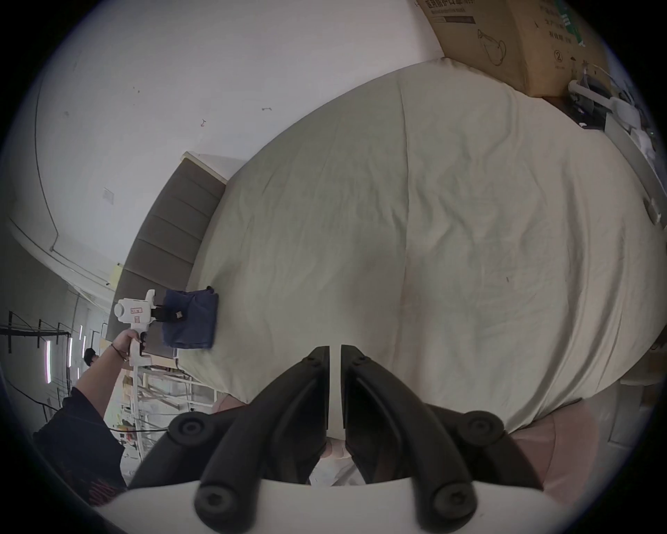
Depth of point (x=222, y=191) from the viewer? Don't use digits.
One hundred twelve centimetres
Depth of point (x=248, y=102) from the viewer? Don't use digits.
Seventy-three centimetres
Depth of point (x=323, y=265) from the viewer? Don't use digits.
Thirty-four centimetres
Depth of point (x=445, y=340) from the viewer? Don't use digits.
Twenty centimetres
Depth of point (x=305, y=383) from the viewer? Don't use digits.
Seven centimetres
